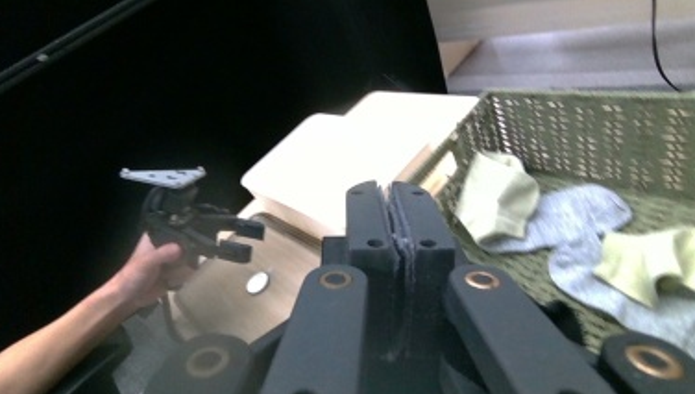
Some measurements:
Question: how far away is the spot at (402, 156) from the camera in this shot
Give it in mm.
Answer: About 602 mm.

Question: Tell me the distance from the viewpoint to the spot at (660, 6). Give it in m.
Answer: Around 1.255 m.

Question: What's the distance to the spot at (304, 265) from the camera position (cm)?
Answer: It's about 57.6 cm away.

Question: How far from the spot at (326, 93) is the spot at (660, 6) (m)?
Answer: It comes to 1.216 m.

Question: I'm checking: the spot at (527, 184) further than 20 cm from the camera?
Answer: Yes.

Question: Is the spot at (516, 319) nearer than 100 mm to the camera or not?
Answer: Yes.

